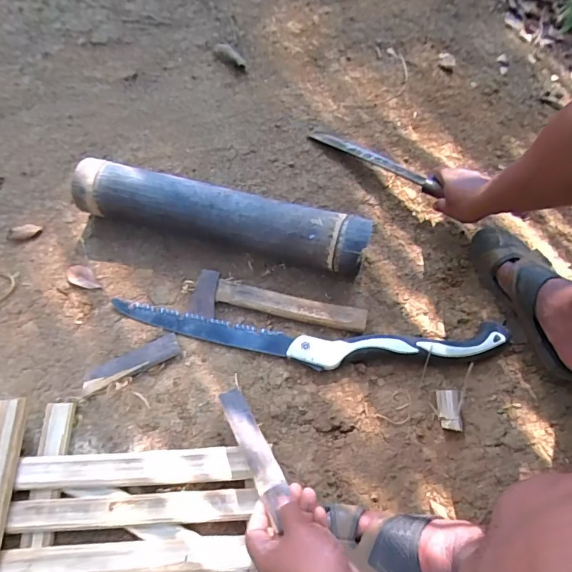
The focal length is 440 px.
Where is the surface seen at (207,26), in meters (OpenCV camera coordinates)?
(-0.191, -0.628, 1.058)

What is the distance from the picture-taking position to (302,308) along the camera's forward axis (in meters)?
0.678

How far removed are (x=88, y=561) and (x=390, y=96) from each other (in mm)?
953

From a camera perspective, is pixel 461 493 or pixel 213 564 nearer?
pixel 213 564

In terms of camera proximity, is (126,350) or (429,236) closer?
(126,350)

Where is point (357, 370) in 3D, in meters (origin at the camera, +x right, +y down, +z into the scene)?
(0.109, 0.128, 0.661)

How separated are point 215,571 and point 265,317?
340 mm

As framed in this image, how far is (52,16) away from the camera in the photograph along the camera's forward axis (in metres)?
1.042

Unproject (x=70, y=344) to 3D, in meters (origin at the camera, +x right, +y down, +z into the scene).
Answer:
(-0.325, 0.089, 0.658)

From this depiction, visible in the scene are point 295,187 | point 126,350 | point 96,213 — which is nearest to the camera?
point 126,350

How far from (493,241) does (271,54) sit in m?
0.654

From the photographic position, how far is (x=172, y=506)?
0.539 meters

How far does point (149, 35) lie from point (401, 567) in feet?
3.763

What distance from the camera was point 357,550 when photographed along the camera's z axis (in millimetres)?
518

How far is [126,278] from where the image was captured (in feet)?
2.332

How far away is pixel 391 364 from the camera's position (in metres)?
0.663

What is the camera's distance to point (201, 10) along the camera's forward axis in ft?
3.542

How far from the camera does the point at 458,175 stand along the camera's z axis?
0.684 metres

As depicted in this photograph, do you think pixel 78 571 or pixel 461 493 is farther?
pixel 461 493

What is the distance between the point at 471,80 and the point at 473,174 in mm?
441

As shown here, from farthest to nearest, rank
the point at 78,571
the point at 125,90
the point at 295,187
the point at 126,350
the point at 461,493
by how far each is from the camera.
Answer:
the point at 125,90 > the point at 295,187 > the point at 126,350 > the point at 461,493 > the point at 78,571

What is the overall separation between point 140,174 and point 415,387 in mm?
542

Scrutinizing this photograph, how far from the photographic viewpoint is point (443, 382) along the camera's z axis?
0.657 meters
